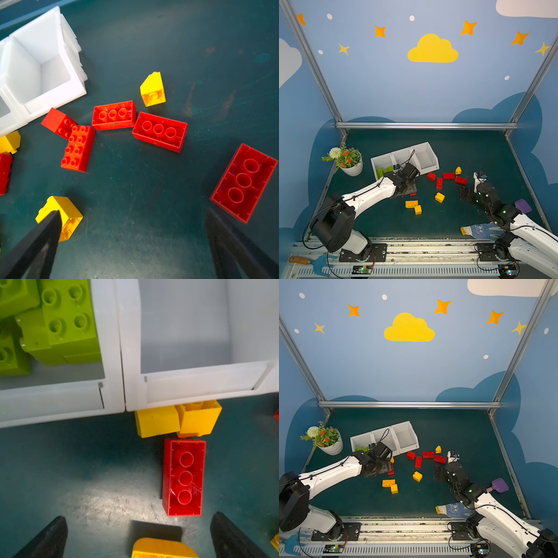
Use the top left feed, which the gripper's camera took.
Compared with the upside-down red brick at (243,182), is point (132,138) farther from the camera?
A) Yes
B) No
A) Yes
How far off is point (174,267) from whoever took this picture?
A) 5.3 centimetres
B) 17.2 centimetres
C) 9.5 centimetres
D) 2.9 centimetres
B) 17.2 centimetres
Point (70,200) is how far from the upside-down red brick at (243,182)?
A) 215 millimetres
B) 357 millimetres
A) 215 millimetres
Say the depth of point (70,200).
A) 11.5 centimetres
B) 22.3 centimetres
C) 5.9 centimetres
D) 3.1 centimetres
B) 22.3 centimetres
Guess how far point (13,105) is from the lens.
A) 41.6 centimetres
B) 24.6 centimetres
B) 24.6 centimetres
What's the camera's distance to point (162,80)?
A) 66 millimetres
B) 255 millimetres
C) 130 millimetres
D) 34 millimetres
B) 255 millimetres
